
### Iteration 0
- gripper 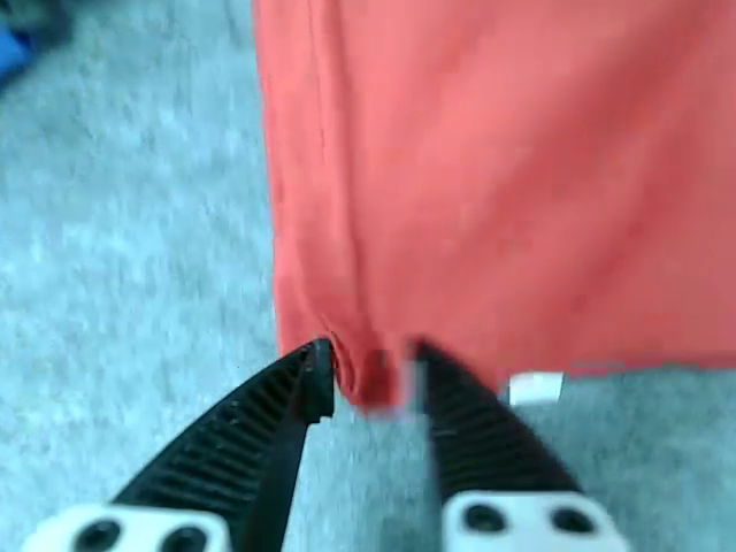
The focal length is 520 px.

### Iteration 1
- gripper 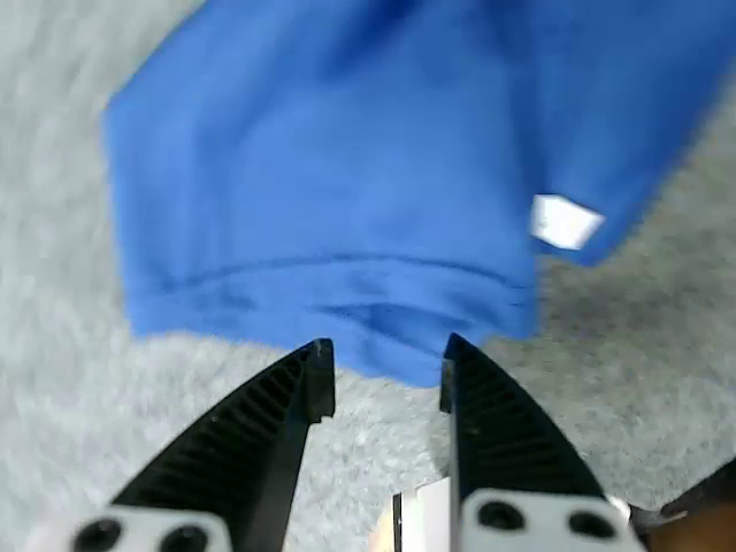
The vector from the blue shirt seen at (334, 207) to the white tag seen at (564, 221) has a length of 3.4 inches.
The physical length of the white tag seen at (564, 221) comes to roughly 1.0 inches.
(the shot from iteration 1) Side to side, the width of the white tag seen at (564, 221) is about 0.7 inches.
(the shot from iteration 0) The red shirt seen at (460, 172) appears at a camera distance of 6.0 inches.
